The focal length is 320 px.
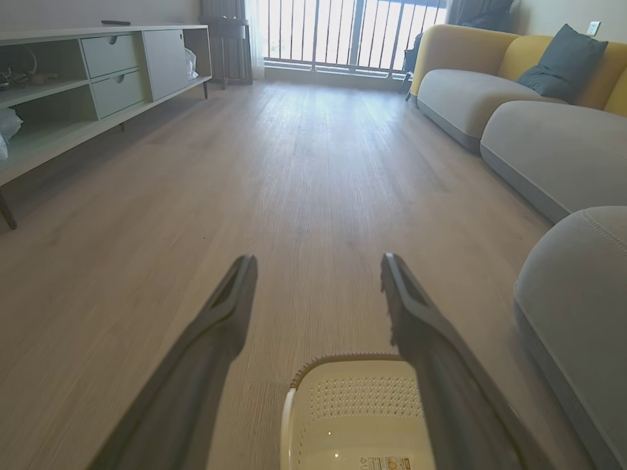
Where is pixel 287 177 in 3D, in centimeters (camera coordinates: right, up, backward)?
(-11.0, 24.7, -136.3)

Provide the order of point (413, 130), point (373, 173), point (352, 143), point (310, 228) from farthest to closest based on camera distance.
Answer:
point (413, 130)
point (352, 143)
point (373, 173)
point (310, 228)

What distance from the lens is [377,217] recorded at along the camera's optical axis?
1126mm

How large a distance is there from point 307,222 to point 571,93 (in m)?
1.521

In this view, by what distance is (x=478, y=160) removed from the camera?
5.495ft

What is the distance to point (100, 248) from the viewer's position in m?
0.914

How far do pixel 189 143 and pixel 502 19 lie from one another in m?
2.753

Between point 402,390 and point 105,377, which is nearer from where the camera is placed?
point 402,390

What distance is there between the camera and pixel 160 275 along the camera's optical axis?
842mm

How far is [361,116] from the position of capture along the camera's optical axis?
2269 millimetres

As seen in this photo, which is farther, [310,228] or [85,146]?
[85,146]

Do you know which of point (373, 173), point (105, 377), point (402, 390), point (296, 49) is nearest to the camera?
point (402, 390)

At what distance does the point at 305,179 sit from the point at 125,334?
2.875 feet

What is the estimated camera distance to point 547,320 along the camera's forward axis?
56.0cm

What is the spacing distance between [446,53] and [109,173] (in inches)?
91.58

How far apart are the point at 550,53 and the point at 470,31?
2.425 feet

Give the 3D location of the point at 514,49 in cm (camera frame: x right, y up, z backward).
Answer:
(137.9, 127.1, -204.4)

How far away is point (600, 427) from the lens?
0.433 m

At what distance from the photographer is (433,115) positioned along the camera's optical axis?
213.9 centimetres

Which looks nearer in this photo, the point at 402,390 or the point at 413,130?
the point at 402,390

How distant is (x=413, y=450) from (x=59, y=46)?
1.559 m

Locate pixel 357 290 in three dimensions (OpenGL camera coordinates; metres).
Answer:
(0.113, -0.144, -0.824)

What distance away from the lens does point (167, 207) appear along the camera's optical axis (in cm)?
111.6
